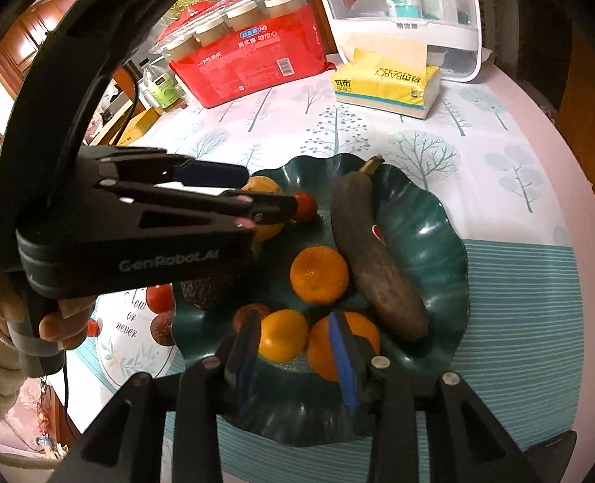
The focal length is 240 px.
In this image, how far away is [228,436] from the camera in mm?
145

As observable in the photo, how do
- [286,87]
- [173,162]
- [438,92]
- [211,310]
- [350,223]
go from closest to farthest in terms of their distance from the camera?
[173,162] < [350,223] < [211,310] < [438,92] < [286,87]

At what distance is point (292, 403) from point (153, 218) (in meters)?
0.14

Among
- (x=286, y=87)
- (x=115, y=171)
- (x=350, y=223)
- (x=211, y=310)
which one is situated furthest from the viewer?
(x=286, y=87)

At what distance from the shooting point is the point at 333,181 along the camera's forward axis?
21.9 centimetres

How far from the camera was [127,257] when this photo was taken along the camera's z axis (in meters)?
0.06

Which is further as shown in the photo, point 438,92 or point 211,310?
point 438,92

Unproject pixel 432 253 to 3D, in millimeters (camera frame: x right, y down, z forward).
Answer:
(97, 8, 154)

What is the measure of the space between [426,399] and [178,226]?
0.323 ft

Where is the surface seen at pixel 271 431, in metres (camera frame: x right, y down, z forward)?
(-0.017, 0.123, 0.121)

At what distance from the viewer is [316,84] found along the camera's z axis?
370 mm

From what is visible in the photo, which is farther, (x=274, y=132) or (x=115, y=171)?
(x=274, y=132)

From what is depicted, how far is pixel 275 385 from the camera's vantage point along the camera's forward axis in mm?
151

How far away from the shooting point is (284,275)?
19.7 cm

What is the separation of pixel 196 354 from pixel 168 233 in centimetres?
15.1

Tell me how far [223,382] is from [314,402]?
0.10 m

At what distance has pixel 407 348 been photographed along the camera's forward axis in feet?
0.44

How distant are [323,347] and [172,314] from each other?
0.15 meters

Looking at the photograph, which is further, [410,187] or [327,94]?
[327,94]

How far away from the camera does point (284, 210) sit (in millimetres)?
142

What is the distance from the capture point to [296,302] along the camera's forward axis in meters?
0.18

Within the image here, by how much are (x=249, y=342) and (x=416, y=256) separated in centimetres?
13.3

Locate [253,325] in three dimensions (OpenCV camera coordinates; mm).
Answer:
(-19, 36, 99)
